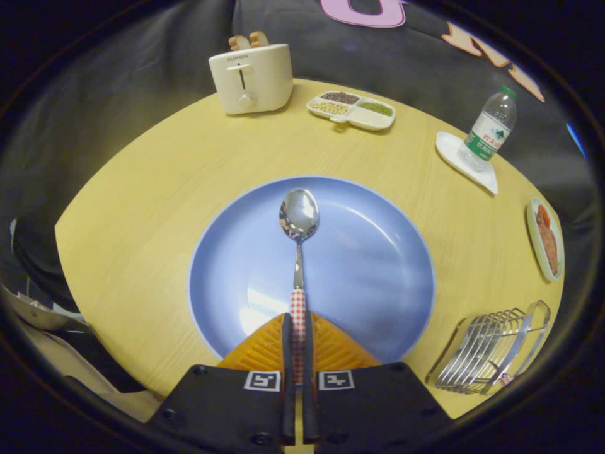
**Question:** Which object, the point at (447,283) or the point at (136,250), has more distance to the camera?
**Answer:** the point at (136,250)

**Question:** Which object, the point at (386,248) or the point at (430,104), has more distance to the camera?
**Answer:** the point at (430,104)

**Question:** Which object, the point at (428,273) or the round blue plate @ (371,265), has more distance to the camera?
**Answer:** the round blue plate @ (371,265)

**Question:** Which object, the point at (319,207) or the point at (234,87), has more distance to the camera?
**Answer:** the point at (234,87)

